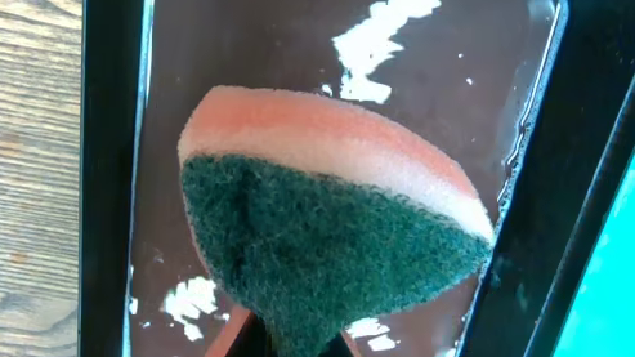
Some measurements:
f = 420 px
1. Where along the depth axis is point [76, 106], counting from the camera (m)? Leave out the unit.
0.184
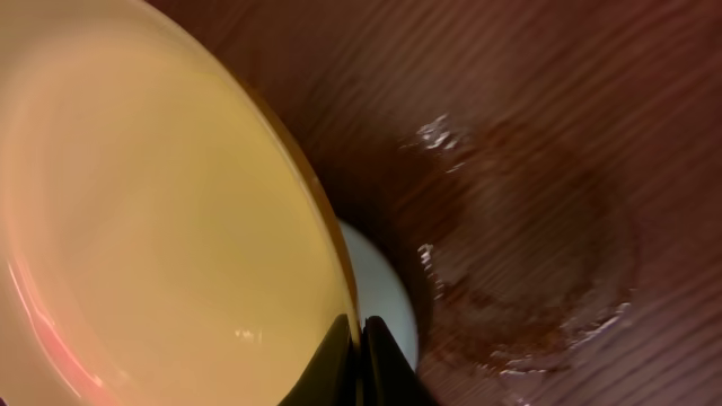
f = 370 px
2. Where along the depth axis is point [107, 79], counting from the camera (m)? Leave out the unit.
0.103
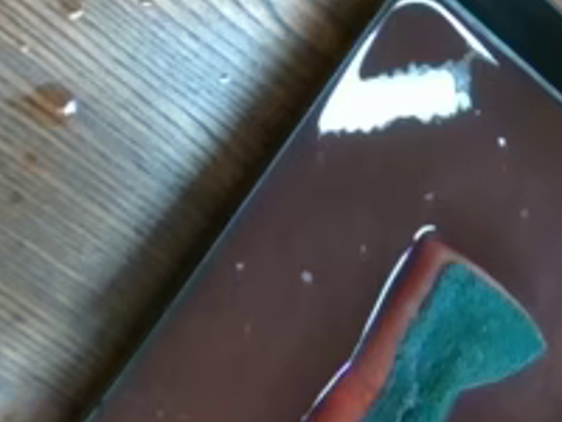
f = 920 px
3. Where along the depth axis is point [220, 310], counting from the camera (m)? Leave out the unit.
0.312
